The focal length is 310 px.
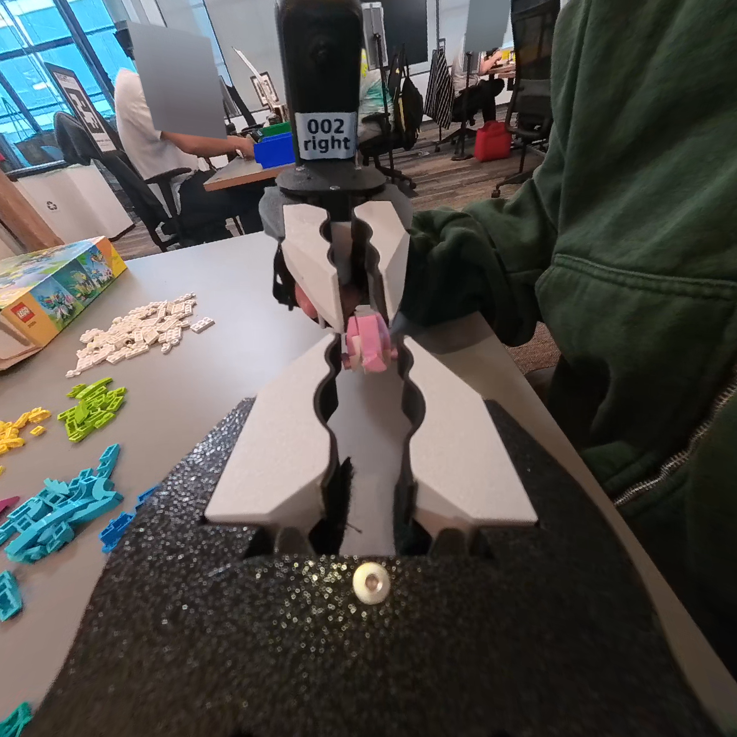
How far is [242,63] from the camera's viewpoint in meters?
4.834

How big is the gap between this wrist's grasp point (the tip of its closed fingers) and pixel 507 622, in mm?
121

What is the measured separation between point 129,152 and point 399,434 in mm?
2177

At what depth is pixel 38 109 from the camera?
391.8 cm

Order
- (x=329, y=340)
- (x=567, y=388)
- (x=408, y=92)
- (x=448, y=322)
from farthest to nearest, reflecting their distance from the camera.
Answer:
(x=408, y=92), (x=448, y=322), (x=567, y=388), (x=329, y=340)

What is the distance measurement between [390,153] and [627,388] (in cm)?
312.5

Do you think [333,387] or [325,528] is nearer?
[333,387]

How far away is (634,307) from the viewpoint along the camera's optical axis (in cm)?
15.0

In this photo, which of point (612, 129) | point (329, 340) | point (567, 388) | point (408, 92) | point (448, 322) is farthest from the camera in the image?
point (408, 92)

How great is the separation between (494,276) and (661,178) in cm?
13.0

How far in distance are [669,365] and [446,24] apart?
6322mm

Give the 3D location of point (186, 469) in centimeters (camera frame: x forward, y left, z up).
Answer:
(7.2, 4.3, -2.4)

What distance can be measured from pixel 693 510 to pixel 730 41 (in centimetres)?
18.4

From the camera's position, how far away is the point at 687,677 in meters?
0.118

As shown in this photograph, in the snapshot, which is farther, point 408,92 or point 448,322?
point 408,92

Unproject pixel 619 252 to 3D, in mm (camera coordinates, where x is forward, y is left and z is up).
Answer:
(164, -133, 61)

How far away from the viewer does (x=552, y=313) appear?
21.9cm

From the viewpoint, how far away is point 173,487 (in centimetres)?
6.8

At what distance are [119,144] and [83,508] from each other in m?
2.086

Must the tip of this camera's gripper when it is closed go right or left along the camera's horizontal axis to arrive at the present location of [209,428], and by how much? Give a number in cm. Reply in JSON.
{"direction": "left", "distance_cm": 13.2}

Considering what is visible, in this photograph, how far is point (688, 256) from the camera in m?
0.127

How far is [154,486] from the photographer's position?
0.702ft

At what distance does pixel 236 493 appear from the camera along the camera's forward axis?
0.067 m

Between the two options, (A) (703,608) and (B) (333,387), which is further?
(A) (703,608)

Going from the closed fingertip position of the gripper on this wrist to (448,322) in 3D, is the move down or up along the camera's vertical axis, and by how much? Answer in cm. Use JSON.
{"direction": "up", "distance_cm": 3.0}

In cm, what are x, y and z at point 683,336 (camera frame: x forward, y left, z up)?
(13.5, -13.7, 1.4)

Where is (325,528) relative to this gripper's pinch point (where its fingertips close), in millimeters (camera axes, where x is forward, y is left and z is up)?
(29, 25, -109)
